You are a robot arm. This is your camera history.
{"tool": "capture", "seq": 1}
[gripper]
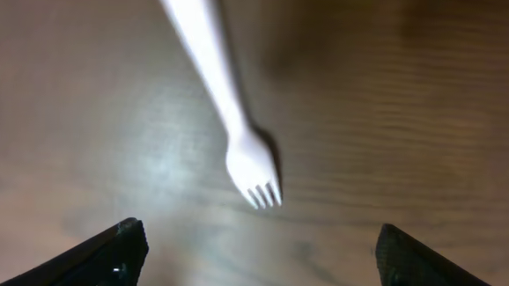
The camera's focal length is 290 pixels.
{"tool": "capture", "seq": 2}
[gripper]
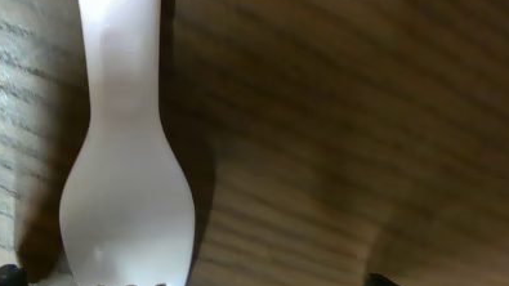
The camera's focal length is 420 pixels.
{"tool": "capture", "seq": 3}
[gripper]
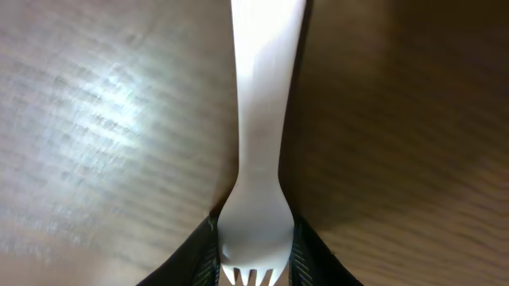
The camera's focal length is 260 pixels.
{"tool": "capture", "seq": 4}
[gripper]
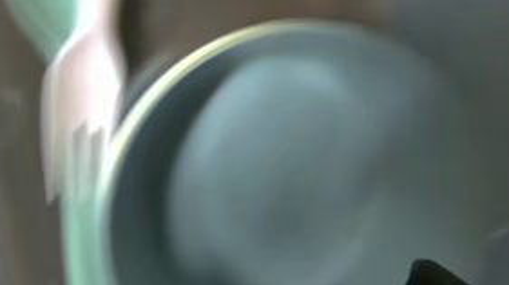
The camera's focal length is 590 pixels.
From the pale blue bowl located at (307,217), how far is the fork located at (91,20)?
It's about 0.104 m.
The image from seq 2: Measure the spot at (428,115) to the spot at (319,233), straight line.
Roughly 0.034 m.
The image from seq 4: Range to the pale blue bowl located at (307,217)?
Depth: 0.216 m.
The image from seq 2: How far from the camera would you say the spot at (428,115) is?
Around 0.089 m.
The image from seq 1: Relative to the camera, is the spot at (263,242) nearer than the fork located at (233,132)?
No.
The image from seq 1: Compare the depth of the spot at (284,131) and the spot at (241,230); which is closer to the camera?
Looks like the spot at (284,131).
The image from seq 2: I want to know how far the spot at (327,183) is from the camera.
I'd estimate 0.093 m.
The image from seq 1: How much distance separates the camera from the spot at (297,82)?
I'd say 0.154 m.
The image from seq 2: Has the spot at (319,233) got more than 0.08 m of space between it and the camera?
Yes.
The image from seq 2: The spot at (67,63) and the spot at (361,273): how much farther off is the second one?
About 0.033 m.
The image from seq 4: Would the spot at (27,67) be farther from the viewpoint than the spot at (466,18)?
No.
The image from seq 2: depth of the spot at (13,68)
Close to 0.071 m.
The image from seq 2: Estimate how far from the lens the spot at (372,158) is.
Somewhere near 0.092 m.
